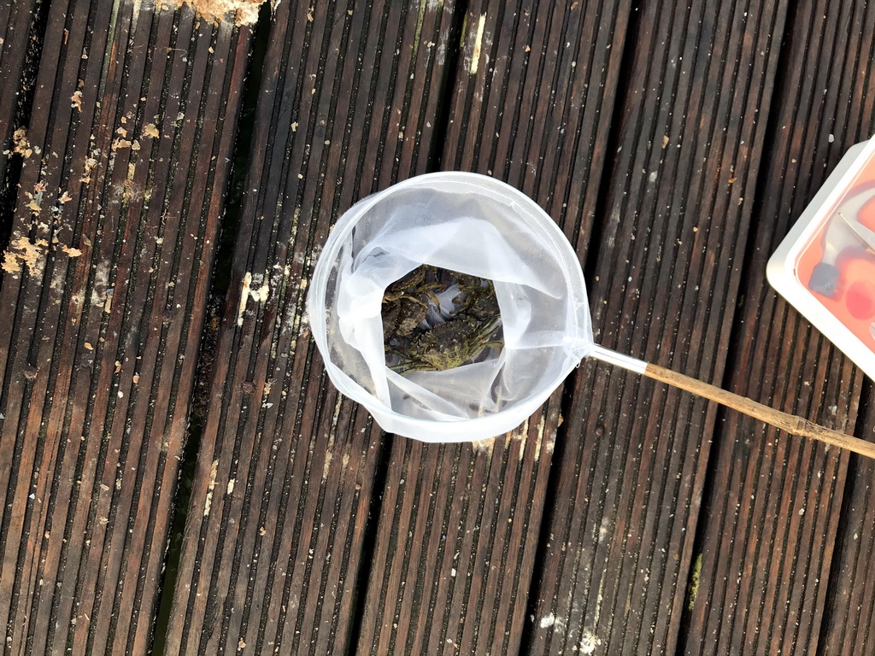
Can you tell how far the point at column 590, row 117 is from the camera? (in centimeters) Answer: 51.7 cm.
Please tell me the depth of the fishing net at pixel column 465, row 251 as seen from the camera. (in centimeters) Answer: 50.0 cm.
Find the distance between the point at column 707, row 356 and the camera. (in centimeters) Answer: 52.9 cm.
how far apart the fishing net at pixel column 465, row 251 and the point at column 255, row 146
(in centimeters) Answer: 16.4 cm.
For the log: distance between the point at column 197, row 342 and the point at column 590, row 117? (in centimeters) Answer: 32.6 cm.
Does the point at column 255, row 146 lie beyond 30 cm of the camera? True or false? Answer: True.
